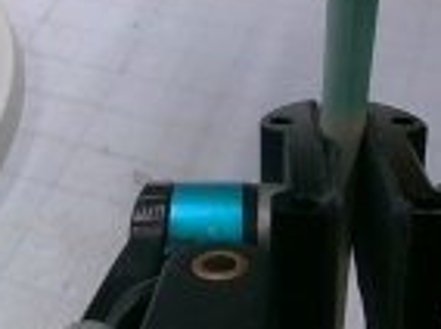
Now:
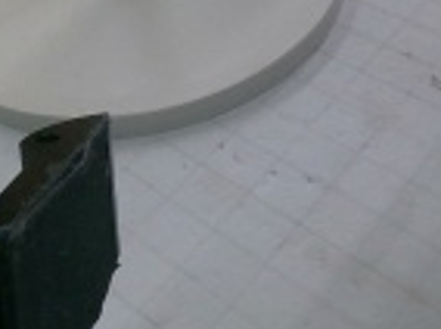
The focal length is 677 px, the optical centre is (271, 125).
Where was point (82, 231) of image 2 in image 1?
on the gripper
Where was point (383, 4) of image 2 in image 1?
[71, 91]
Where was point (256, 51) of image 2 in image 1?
out of view
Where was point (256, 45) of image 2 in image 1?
out of view
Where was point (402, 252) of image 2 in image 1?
out of view
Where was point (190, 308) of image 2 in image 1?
out of view
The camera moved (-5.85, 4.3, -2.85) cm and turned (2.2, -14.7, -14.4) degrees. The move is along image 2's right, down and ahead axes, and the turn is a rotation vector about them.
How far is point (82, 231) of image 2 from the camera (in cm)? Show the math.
Match in image 1: it moves with the camera, so can't triangulate
Depth by eye ≈ 9.1 cm
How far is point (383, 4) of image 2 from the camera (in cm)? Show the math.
Match in image 1: (71, 91)
Lens distortion: small
Without the rotation = (71, 91) rotated by (-2.2, 14.7, 14.4) degrees = (259, 92)
Shift in x = 259 - 383 = -124 px
Pixels from centre = 259 - 271 = -12 px
Depth = (focal length * move right - pixels from centre * move ahead) / shift = (677 * (-5.85) - (-12) * (-2.85)) / (-124) = (-3960.45 - 34.2) / (-124) = -3994.65 / (-124) = 32.2 cm
